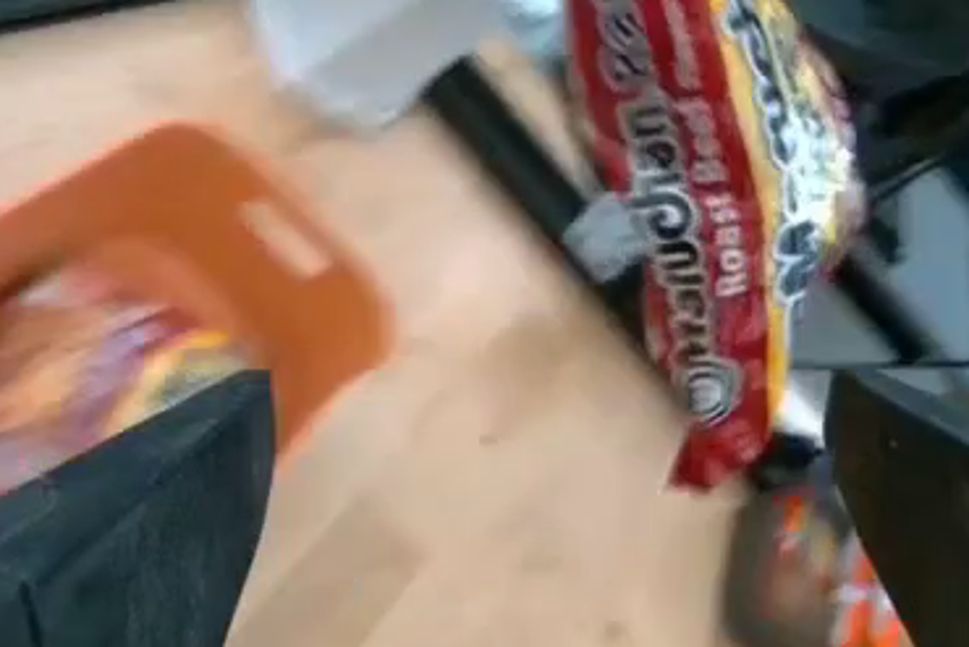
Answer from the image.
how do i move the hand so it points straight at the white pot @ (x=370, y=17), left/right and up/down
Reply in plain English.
Needs 0.081 m to the left and 0.020 m up to point at the white pot @ (x=370, y=17).
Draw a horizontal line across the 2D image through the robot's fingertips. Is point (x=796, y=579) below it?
Yes.
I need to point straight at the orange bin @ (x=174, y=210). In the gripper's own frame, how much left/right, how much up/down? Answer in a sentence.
The alignment correction needed for the orange bin @ (x=174, y=210) in the gripper frame is 0.156 m to the left and 0.056 m down.
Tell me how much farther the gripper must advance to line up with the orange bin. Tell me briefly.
0.281 m ahead.
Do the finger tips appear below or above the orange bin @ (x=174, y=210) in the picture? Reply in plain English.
In the picture, the finger tips are below the orange bin @ (x=174, y=210).
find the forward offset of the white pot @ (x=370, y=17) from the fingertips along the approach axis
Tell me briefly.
0.426 m more.
